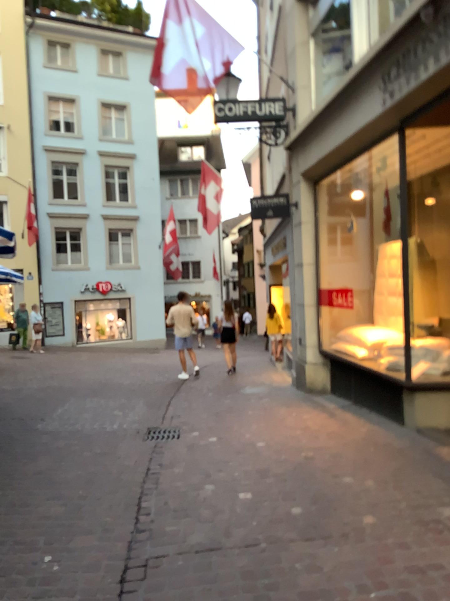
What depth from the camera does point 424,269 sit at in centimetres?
461

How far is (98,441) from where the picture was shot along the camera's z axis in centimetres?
465

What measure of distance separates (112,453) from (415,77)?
398 cm

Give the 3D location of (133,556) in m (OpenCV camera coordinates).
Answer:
(-0.49, 1.41, 2.65)

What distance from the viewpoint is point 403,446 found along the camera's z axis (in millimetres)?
4062

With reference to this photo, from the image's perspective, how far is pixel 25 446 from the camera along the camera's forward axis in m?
4.50

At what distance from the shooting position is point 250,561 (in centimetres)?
252

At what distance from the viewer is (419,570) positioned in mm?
2342

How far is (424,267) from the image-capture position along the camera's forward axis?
4.61 m

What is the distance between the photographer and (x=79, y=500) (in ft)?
11.1

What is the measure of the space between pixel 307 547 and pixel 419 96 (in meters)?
3.34

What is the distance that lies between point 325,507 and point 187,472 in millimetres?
1199

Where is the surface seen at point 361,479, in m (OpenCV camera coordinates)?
(0.96, 1.30, 3.47)

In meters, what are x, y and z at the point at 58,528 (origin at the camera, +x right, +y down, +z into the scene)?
(-1.00, 1.42, 2.99)

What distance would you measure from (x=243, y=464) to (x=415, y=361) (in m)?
1.91

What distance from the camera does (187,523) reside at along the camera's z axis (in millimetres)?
2988
